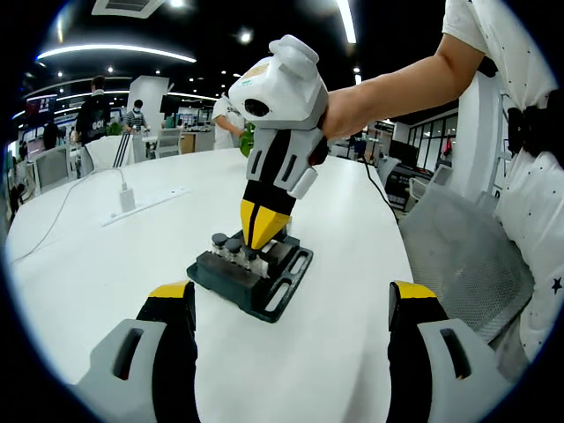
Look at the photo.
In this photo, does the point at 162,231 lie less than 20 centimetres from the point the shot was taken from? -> No
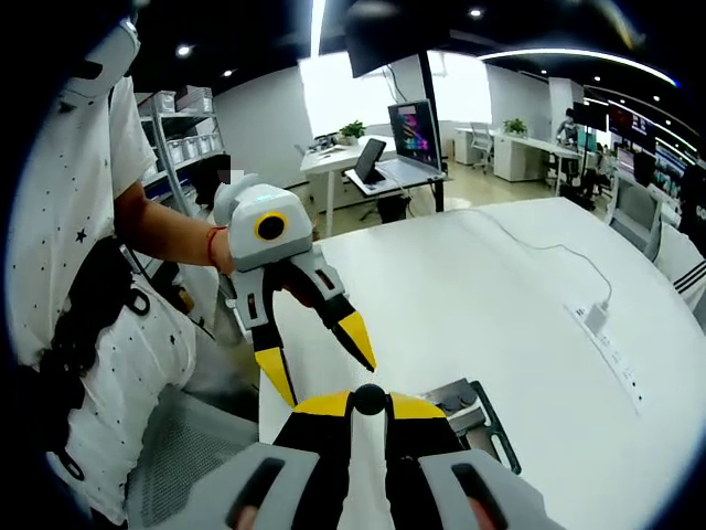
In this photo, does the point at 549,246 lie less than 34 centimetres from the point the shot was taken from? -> No
